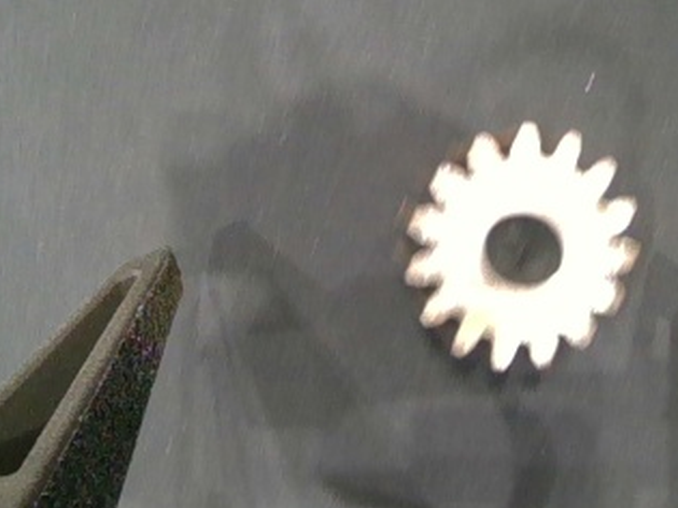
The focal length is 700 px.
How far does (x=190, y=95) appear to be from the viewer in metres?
0.143

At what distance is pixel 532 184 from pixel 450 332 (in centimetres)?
4.2

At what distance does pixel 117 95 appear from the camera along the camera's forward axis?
5.63 inches

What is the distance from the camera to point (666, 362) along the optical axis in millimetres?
153

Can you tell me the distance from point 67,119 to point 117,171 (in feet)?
0.044

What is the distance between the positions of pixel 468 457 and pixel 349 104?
8.2 cm

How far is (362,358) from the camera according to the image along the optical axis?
0.495ft

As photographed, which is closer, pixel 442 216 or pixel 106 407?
pixel 106 407

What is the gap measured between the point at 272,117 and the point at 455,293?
0.173 feet

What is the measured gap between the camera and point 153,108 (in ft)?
0.470

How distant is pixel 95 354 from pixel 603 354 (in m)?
0.108

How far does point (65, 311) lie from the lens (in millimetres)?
148

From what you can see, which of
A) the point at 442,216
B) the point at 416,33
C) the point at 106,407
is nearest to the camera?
the point at 106,407

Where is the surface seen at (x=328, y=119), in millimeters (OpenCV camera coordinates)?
(-2, -27, 145)

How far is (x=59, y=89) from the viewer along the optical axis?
0.142 metres

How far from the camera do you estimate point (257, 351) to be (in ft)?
0.492

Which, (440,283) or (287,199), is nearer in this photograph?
(440,283)

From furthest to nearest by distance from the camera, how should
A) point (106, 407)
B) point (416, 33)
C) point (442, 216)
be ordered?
point (416, 33)
point (442, 216)
point (106, 407)

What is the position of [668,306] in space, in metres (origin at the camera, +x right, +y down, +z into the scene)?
(0.075, 0.012, 0.152)

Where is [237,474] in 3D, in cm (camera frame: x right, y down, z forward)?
(-2.2, 4.9, 15.3)

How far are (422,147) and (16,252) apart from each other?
85mm

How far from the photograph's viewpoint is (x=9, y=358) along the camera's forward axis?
0.148 meters

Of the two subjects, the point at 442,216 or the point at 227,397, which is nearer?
the point at 442,216
